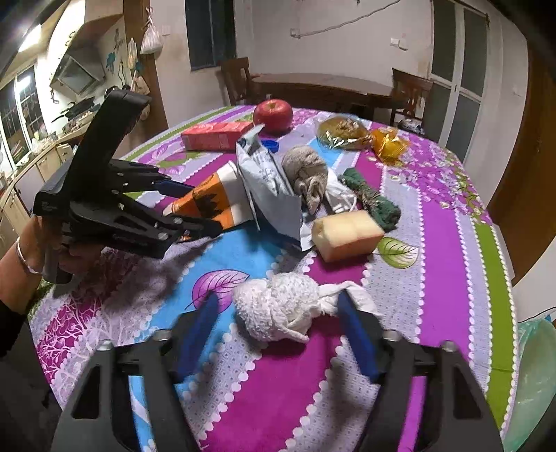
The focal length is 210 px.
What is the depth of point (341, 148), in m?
0.340
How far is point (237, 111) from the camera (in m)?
0.568
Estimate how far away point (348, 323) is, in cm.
8.9
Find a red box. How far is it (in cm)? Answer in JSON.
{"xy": [209, 135], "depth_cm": 33.0}
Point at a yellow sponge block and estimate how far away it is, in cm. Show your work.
Position in the image: (348, 234)
Opposite edges: (343, 212), (352, 256)
Size in the image = sqrt((352 - 343)^2 + (256 - 212)^2) = 45 px
Actual size: about 3.8 cm
Distance = focal length * actual size / size in the image = 210 * 3.8 / 45 = 17.7 cm
